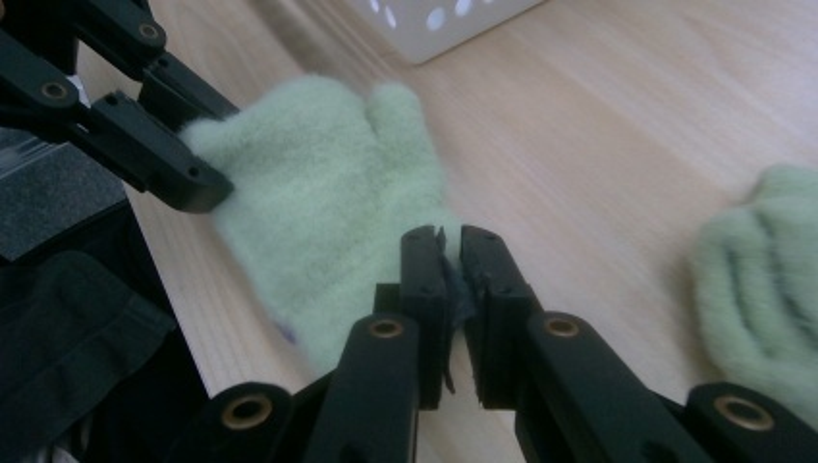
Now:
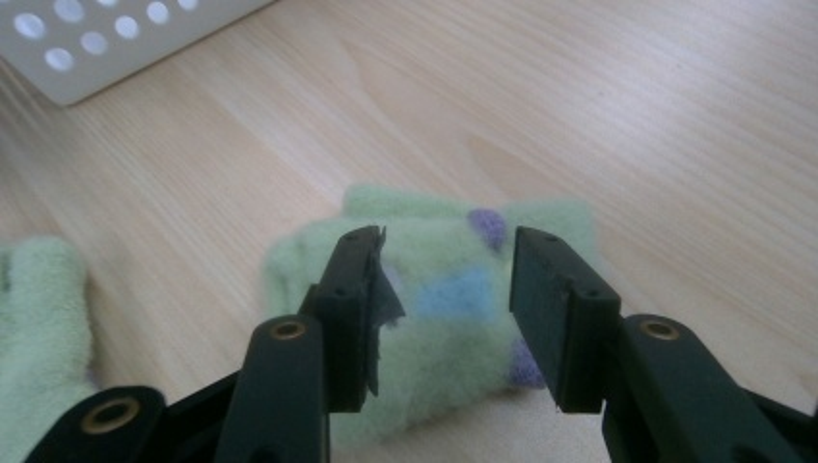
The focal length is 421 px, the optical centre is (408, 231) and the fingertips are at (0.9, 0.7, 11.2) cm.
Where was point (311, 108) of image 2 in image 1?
[667, 84]
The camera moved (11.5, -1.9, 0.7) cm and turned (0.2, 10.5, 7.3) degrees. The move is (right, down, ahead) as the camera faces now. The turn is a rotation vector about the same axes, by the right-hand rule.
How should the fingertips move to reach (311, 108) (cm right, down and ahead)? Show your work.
Match in image 1: (667, 84)
Lens distortion: small
With the camera's turn undone = (667, 84) rotated by (-0.2, -10.5, -7.3) degrees = (552, 73)
Shift in x = 552 - 311 = 241 px
Pixels from centre = 552 - 408 = 144 px
Depth = (focal length * move right - pixels from centre * move ahead) / shift = (421 * 11.5 - 144 * 0.7) / 241 = (4841.5 - 100.8) / 241 = 4740.7 / 241 = 19.7 cm
Right of the camera = (x - centre x) * depth / focal length = (311 - 408) * 19.7 / 421 = -4.5 cm
Down from the camera = (y - centre y) * depth / focal length = (108 - 231) * 19.7 / 421 = -5.8 cm
From the fingertips = (right, down, depth) - fingertips = (-4.5, -5.8, 19.7) - (0.9, 0.7, 11.2) = (-5.4, -6.5, 8.5) cm
Between the fingers? no
